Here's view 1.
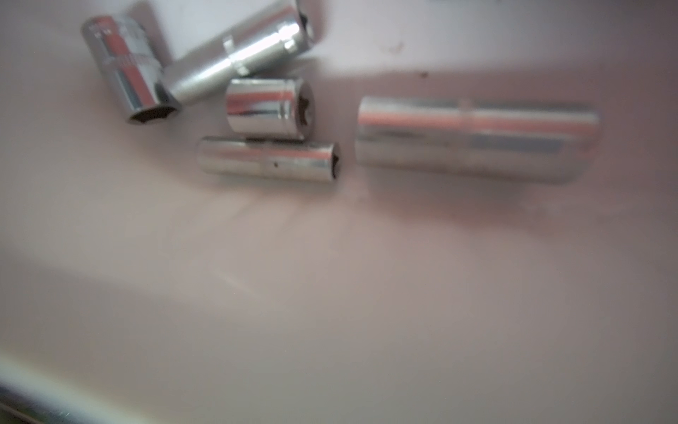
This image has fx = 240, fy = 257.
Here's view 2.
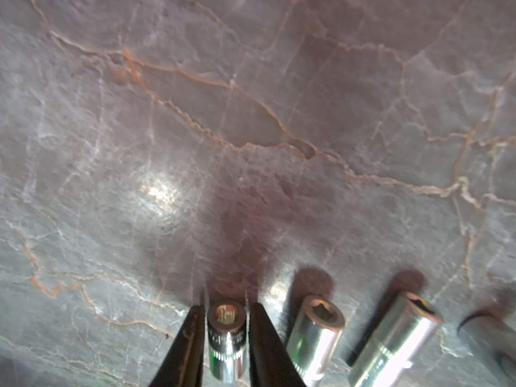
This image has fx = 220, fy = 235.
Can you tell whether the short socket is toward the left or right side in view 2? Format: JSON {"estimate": "right"}
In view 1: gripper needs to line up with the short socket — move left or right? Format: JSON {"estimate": "left"}
